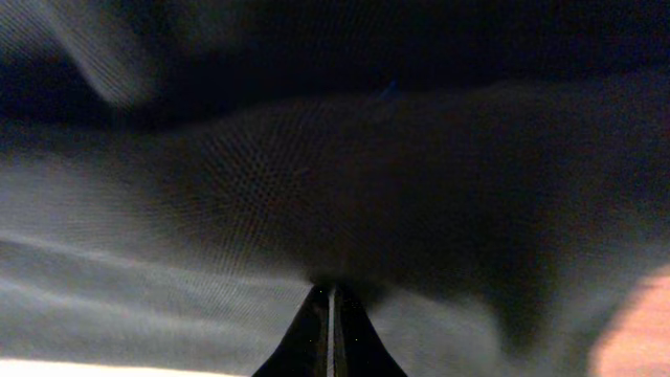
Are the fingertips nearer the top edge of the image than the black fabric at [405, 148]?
no
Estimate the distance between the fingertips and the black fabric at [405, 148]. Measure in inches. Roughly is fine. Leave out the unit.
2
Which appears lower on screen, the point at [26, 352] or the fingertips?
the point at [26, 352]
